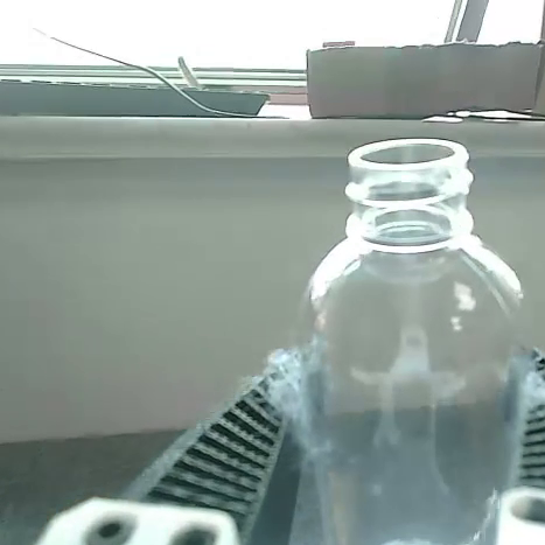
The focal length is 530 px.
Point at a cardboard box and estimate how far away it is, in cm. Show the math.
Pixel: (390, 82)
Edges: (308, 84), (539, 77)
Size in pixels = √((539 − 308)² + (84 − 77)²) = 231 px
Physical size ≈ 17.4 cm
Distance = focal length × physical size / size in pixels = 530 × 17.4 / 231 = 39.9 cm
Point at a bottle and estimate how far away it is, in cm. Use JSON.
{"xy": [406, 353], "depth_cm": 11.5}
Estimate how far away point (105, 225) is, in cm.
42.2
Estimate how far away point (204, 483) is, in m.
0.092
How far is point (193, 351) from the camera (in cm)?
45.7
